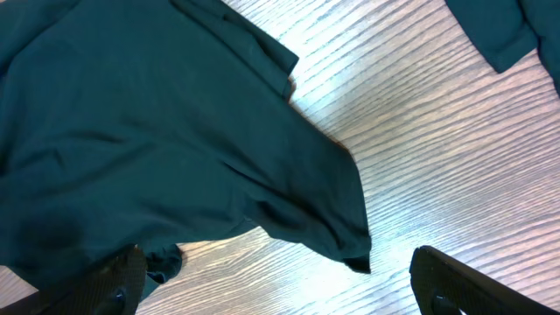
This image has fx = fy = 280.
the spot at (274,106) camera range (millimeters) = 290
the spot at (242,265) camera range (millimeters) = 344
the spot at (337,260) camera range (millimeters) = 318
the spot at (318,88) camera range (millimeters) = 280
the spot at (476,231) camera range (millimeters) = 287
